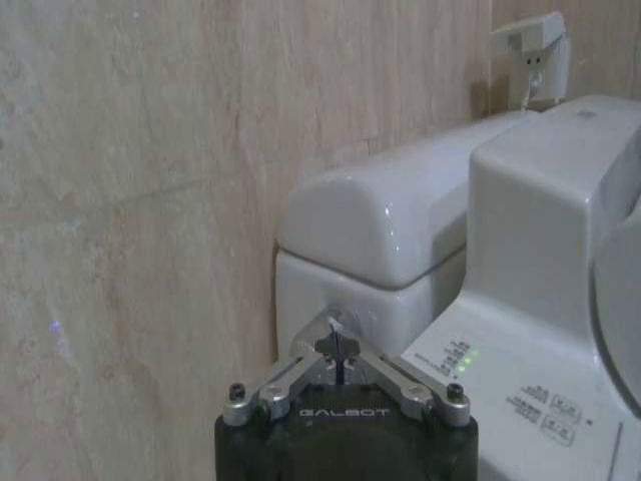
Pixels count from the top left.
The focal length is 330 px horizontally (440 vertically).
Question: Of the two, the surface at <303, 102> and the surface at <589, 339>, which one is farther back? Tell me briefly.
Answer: It's the surface at <303, 102>.

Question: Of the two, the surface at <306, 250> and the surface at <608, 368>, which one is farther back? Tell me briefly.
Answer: It's the surface at <306, 250>.

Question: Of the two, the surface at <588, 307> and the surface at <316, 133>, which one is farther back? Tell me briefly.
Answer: It's the surface at <316, 133>.

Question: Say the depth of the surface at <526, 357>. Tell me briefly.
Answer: The camera is 0.190 metres from the surface at <526, 357>.

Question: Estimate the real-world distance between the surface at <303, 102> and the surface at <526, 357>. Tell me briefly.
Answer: Approximately 0.282 metres.

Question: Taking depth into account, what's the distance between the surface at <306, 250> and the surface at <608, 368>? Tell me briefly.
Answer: Roughly 0.223 metres in a straight line.

